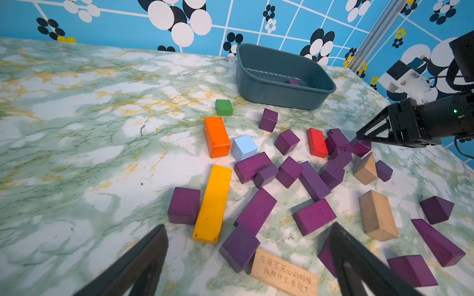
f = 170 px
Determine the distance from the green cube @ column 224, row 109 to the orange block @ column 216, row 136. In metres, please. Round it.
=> ~0.09 metres
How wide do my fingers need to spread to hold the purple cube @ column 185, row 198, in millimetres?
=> ~31 millimetres
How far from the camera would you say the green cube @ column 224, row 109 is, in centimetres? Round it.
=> ~33 centimetres
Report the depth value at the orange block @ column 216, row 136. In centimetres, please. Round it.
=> ~26 centimetres
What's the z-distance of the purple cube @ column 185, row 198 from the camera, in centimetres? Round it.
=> ~19 centimetres
